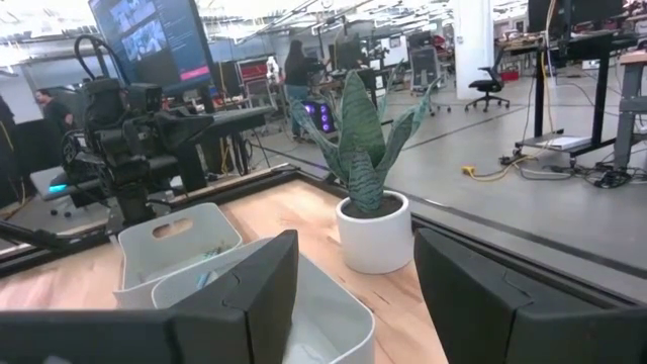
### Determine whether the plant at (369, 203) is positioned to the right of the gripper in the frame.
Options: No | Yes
Yes

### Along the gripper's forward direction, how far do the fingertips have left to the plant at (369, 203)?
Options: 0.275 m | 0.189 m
0.275 m

